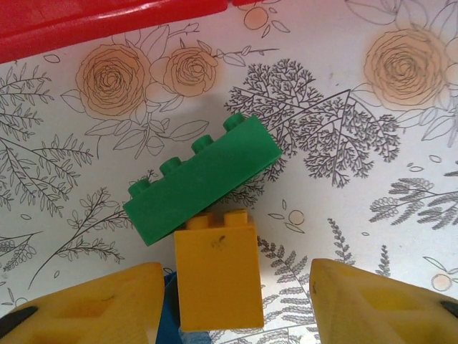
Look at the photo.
Q1. The green lego @ [200, 179] less wide than 2 inches? (yes/no)
A1. yes

Q2. From the camera, how far is the orange-yellow lego @ [218, 276]?
A2. around 4 inches

Q3. Please report the distance between the lens and the green lego @ [200, 179].
A3. around 4 inches

